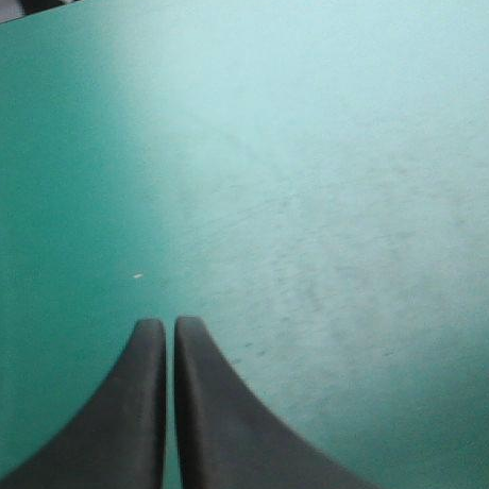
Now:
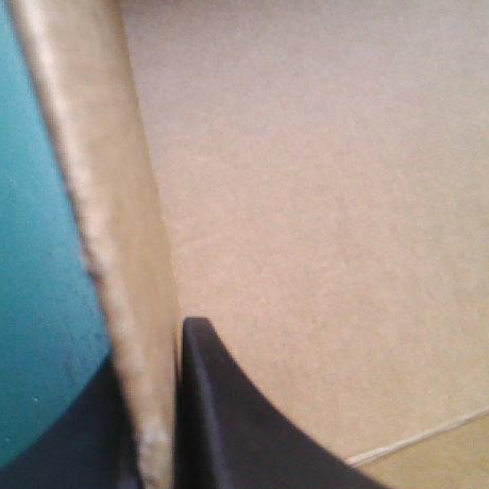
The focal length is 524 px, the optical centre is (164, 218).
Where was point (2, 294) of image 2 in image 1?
[251, 238]
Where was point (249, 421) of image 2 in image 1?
on the gripper
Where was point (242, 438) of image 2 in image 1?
on the gripper
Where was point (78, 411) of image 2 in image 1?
on the gripper
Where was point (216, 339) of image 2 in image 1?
on the gripper
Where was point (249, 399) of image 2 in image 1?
on the gripper
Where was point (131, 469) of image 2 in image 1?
on the gripper
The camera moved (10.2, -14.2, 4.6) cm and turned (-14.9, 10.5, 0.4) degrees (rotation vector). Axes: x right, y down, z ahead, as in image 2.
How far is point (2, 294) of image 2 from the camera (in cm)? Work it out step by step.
Same point in image 1: (251, 238)
Lens distortion: small
Corrected for the turn = (251, 238) rotated by (14.9, -10.5, -0.4) degrees = (154, 100)
Shift in y = 100 - 294 = -194 px
Pixels from centre = 100 - 218 = -118 px
Depth = (focal length * move down - pixels from centre * move ahead) / shift = (524 * (-14.2) - (-118) * 4.6) / (-194) = (-7440.8 - (-542.8)) / (-194) = -6898 / (-194) = 35.6 cm
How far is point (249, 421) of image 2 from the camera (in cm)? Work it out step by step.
Same point in image 1: it moves with the camera, so can't triangulate
Depth by eye ≈ 7.6 cm
